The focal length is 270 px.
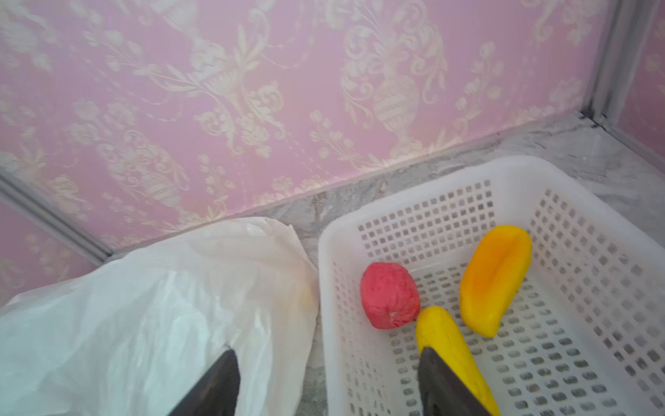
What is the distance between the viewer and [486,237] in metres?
0.32

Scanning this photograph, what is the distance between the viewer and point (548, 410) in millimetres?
242

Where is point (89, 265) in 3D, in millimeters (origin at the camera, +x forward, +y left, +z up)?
(742, 690, -151)

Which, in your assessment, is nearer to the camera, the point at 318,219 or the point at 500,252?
the point at 500,252

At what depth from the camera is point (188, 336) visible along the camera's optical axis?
0.727ft

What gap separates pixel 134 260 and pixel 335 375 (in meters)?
0.20

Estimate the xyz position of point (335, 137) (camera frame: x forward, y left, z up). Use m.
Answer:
(0.534, -0.005, 0.132)

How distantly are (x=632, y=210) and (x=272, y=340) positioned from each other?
1.439 feet

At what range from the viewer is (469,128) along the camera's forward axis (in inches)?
20.60

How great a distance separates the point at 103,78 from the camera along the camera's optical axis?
467mm

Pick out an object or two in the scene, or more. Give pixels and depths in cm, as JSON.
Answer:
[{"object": "pink fruit", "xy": [389, 296], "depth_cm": 29.4}, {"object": "yellow fruit", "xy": [451, 349], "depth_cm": 25.3}, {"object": "orange fruit", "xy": [494, 278], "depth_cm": 28.2}]

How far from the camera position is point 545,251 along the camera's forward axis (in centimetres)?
29.8

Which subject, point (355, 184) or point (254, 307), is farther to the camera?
point (355, 184)

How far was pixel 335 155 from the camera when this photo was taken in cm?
56.1

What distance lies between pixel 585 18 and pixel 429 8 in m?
0.23

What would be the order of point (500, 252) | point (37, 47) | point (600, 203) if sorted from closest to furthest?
point (600, 203) < point (500, 252) < point (37, 47)

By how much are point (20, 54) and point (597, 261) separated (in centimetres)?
83.9

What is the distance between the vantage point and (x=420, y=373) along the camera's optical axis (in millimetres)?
91
